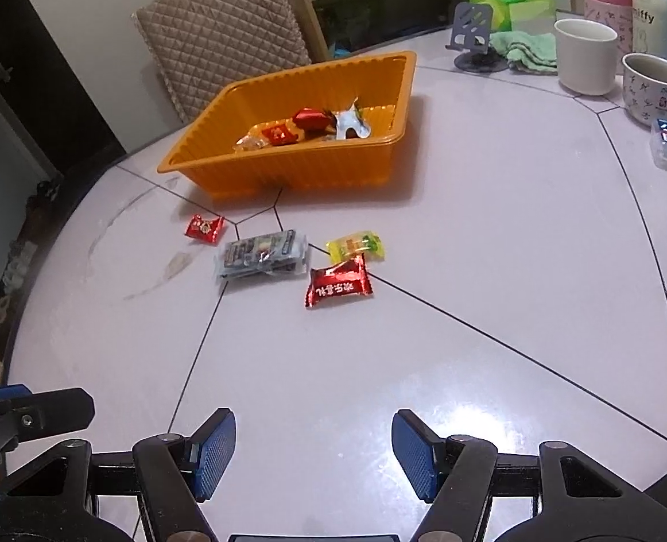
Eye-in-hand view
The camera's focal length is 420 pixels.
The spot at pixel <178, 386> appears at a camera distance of 335 mm.
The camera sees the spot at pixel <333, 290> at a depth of 340 mm.
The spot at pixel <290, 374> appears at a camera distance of 315 mm.
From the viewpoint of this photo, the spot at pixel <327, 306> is 347 mm away.
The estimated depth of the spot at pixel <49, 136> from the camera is 2602 mm.
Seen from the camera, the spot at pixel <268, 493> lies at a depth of 256 mm.
